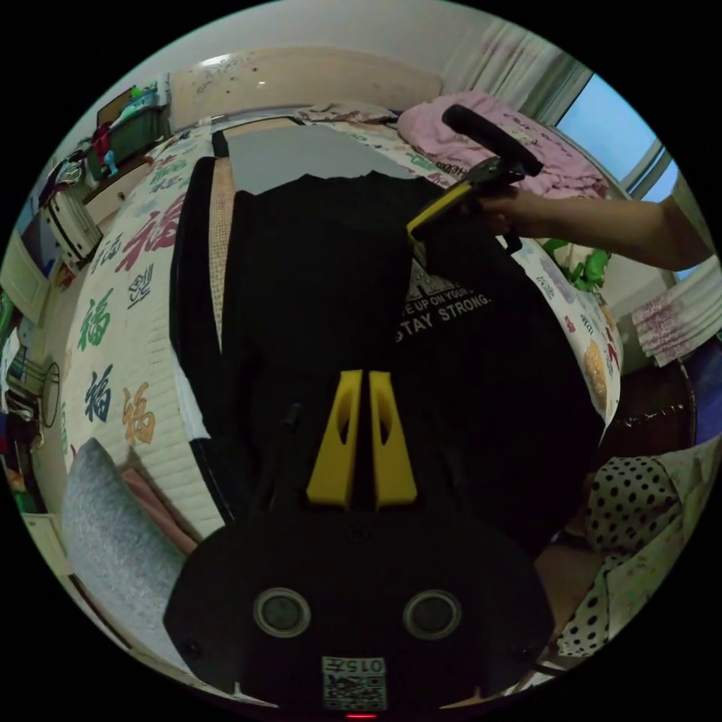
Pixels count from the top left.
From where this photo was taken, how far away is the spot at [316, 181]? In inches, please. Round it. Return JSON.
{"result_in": 12}

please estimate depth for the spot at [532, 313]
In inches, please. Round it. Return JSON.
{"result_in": 12}

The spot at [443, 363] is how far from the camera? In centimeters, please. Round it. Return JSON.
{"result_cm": 23}

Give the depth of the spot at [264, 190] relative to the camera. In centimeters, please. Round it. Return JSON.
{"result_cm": 27}

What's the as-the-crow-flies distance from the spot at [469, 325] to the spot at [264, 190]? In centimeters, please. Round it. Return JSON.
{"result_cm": 41}

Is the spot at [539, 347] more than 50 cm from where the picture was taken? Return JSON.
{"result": false}

